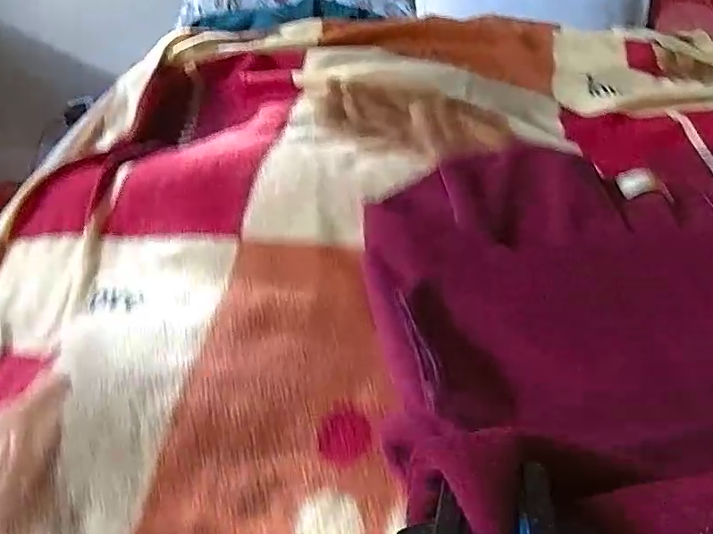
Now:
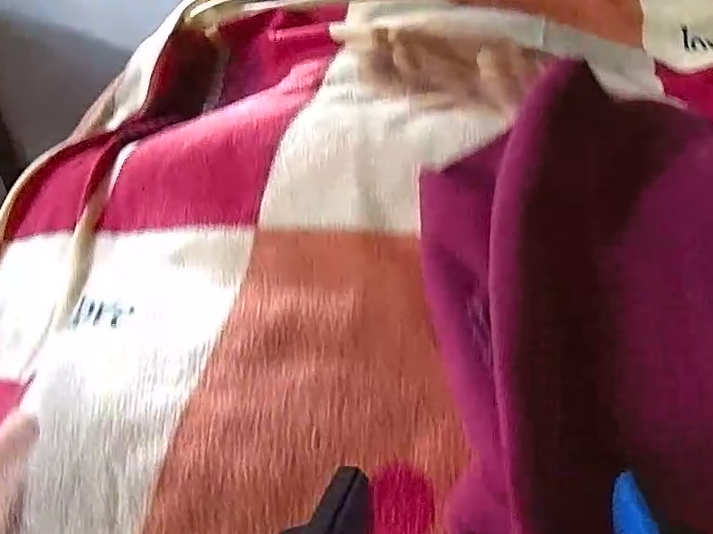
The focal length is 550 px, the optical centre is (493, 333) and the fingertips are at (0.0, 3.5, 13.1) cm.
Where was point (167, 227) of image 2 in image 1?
[165, 234]
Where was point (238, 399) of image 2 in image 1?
[230, 363]
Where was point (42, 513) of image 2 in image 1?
[76, 446]
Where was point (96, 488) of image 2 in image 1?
[122, 425]
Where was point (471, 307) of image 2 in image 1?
[400, 300]
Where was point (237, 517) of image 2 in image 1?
[231, 443]
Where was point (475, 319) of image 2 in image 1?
[403, 308]
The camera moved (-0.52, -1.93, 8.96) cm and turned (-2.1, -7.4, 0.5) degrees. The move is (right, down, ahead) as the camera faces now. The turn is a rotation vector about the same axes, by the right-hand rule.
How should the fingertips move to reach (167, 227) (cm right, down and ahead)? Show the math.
Same point in image 1: (165, 234)
Lens distortion: too large to triangulate
Depth ≈ 24.7 cm
Right of the camera ≈ -17.0 cm
Down from the camera ≈ -5.6 cm
From the fingertips = (right, down, depth) - fingertips = (-17.0, -5.6, 24.7) - (0.0, 3.5, 13.1) = (-17.0, -9.1, 11.6) cm
If I closed now, would that point be between the fingertips? no
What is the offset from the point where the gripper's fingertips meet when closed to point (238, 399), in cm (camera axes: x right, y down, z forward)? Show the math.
Same point in image 1: (230, 363)
Lens distortion: too large to triangulate
Depth ≈ 19.7 cm
Right of the camera ≈ -10.0 cm
Down from the camera ≈ 2.6 cm
From the fingertips = (right, down, depth) - fingertips = (-10.0, 2.6, 19.7) - (0.0, 3.5, 13.1) = (-10.0, -0.9, 6.6) cm
If I closed now, would that point be between the fingertips? no
